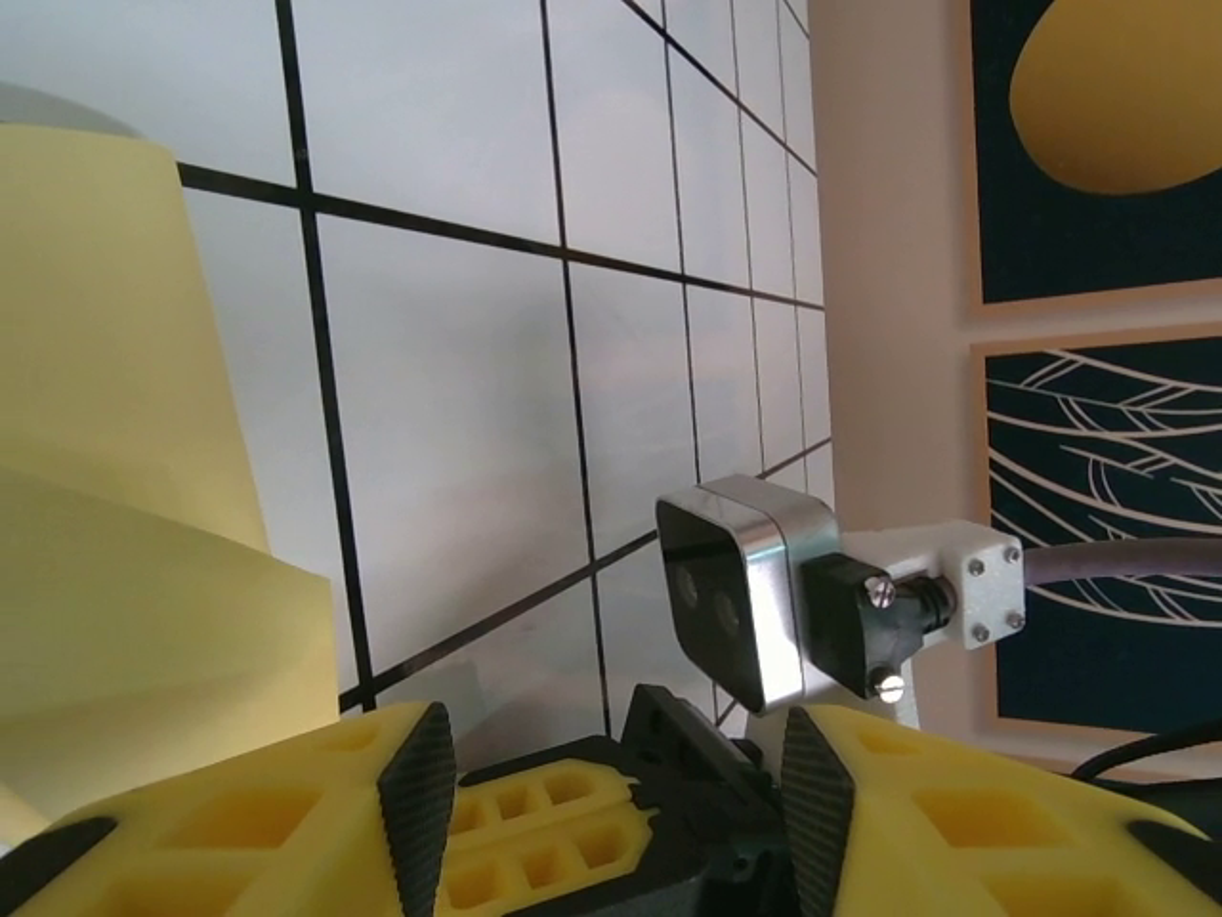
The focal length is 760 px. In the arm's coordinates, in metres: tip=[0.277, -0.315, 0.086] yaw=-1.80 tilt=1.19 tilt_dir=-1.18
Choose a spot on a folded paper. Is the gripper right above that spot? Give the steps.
Folded paper: pixel (115, 478)
Spot straight below the gripper: (216, 687)
Offset right in the picture: about -0.019 m
Offset up in the picture: about 0.034 m
Picture right, in the arm's axes = (cos(yaw), sin(yaw)) = (cos(-1.80), sin(-1.80)) = (-0.227, -0.974)
Picture up, in the arm's axes = (-sin(yaw), cos(yaw)) = (0.974, -0.227)
Move = offset right * picture right + offset up * picture up = -0.019 * (-0.227, -0.974) + 0.034 * (0.974, -0.227) = (0.037, 0.011) m
Goal = tip + move = (0.277, -0.315) + (0.037, 0.011) = (0.314, -0.304) m
Distance to move = sqrt(0.037^2 + 0.011^2) = 0.039 m
Lined up (within 0.02 m)? 0.039 >= 0.02, so no
